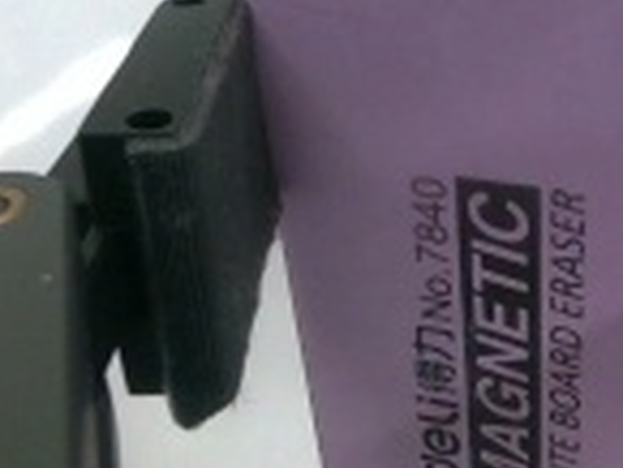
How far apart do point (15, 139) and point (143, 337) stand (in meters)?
0.11

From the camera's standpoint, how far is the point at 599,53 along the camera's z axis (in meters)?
0.09

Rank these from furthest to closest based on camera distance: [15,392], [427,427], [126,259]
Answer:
[427,427]
[126,259]
[15,392]

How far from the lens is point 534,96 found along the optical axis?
9.1cm

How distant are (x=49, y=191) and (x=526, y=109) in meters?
0.04

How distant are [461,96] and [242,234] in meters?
0.03

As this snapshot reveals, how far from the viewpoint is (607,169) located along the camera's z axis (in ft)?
0.30

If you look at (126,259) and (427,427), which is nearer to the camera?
(126,259)

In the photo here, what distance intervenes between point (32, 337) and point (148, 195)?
1.7cm

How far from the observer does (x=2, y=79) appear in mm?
186

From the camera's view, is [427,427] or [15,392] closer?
[15,392]

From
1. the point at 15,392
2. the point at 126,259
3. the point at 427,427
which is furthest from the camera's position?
the point at 427,427

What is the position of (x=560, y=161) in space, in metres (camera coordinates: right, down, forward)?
(0.026, -0.007, 0.093)

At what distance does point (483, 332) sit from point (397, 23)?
0.04 m

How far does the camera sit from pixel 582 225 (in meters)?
0.10

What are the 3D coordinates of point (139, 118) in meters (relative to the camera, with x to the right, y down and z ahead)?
(-0.015, -0.010, 0.084)

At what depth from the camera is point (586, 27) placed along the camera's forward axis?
0.280ft

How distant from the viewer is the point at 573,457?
112 mm

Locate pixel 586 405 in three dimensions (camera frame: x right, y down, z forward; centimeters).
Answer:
(3.2, 2.0, 10.7)

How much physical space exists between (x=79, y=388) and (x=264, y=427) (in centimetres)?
15.1

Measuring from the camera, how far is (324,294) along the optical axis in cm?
11.3

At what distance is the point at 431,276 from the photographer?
0.11 m
